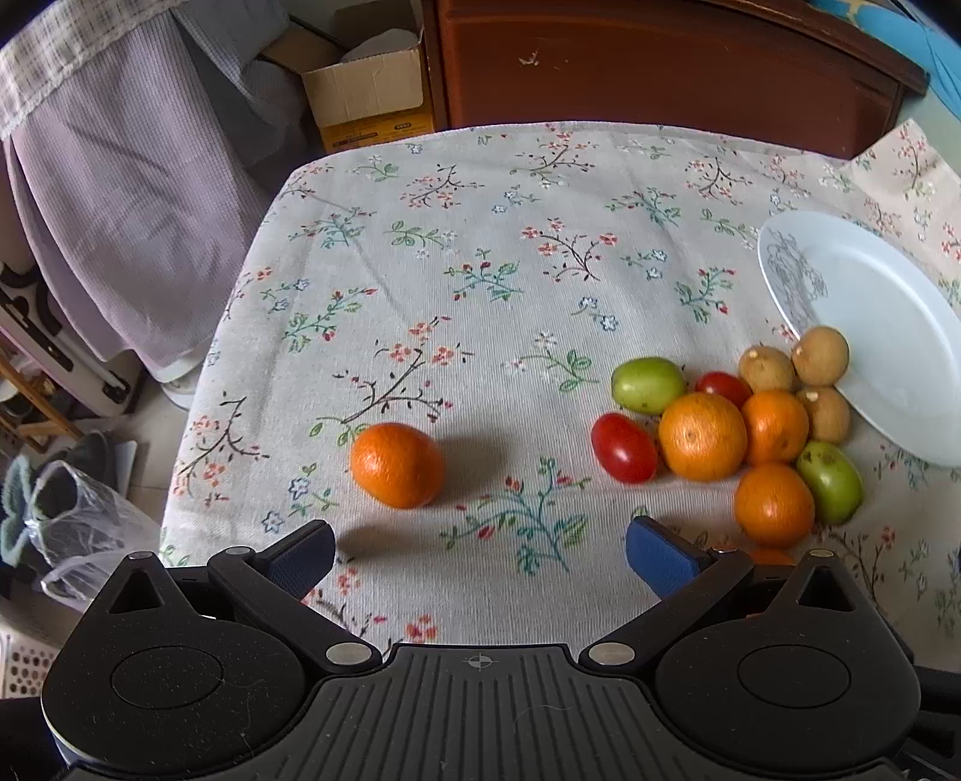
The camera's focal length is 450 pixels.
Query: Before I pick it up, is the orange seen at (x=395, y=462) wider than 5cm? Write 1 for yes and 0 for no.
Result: 0
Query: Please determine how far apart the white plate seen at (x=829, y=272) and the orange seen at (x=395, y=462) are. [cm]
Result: 29cm.
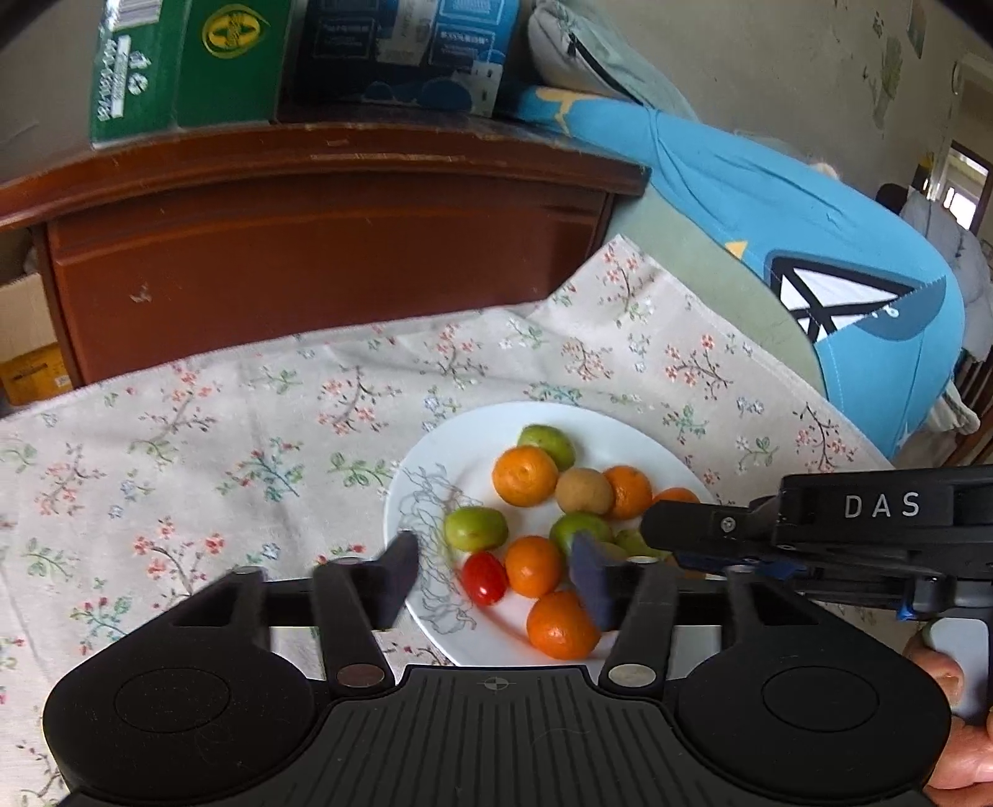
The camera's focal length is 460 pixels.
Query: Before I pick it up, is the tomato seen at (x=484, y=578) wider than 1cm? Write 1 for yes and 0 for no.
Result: 1
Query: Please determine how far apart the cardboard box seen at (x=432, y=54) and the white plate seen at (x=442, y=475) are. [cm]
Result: 45cm.
